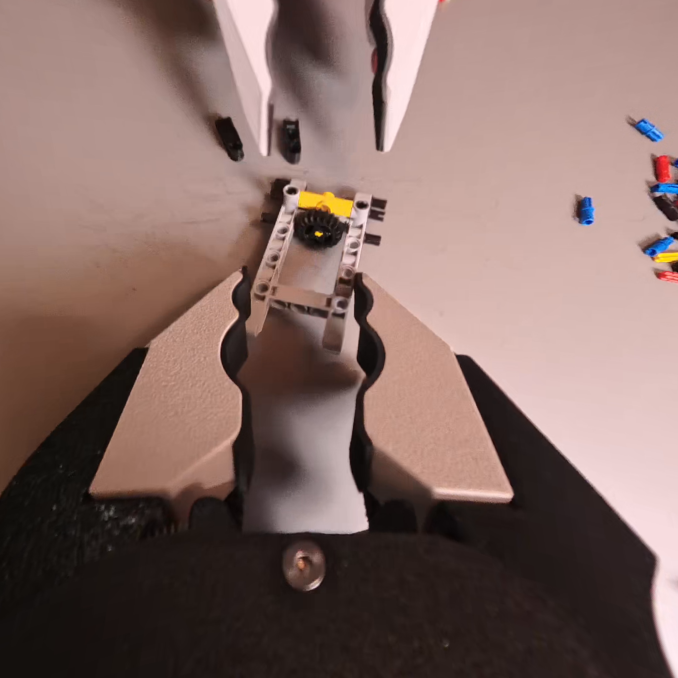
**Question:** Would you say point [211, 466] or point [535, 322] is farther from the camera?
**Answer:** point [535, 322]

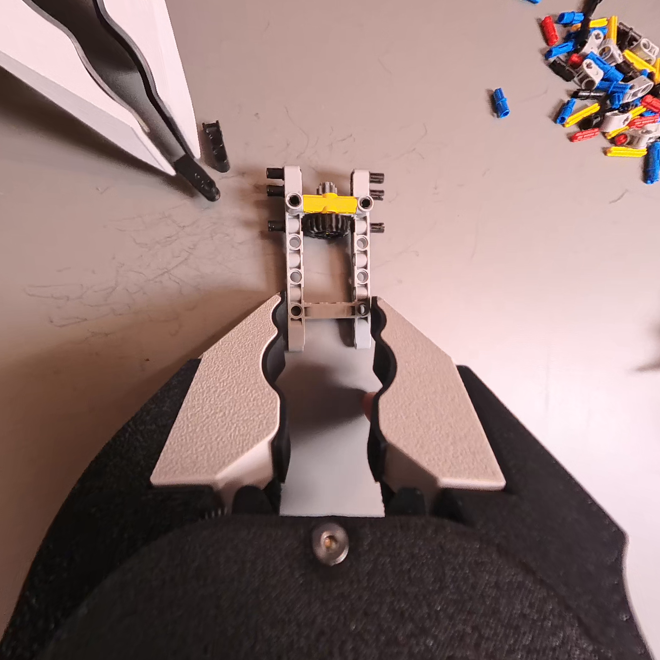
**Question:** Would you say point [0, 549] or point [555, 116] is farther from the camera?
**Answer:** point [555, 116]

